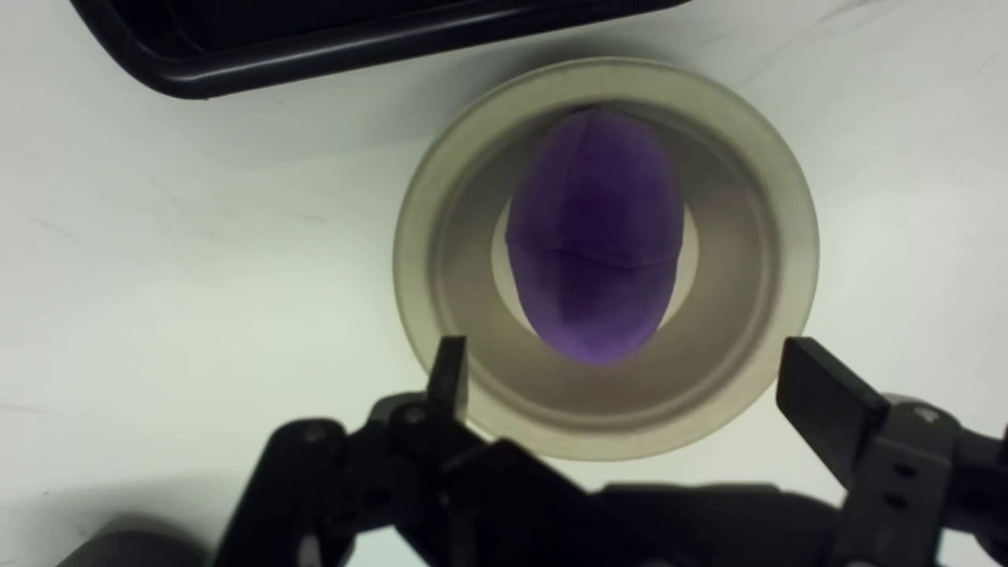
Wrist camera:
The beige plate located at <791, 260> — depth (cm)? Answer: ~22 centimeters
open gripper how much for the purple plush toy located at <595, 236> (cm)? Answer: ~6 centimeters
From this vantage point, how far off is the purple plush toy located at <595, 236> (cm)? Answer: ~18 centimeters
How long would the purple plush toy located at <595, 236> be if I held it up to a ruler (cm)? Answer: ~8 centimeters
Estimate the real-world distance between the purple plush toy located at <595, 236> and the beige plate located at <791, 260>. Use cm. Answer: ~9 centimeters
